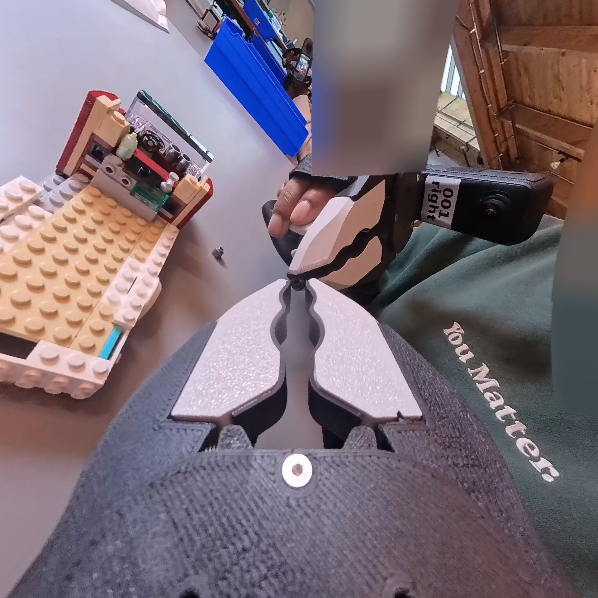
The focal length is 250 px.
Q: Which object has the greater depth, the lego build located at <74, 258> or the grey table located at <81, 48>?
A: grey table
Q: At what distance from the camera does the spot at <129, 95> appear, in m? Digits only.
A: 0.239
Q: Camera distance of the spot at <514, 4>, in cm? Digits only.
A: 333.7
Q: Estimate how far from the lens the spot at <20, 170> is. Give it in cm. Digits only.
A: 13.0
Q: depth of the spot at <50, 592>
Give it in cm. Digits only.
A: 3.7
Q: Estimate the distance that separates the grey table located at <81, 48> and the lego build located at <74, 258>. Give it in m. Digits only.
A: 0.243
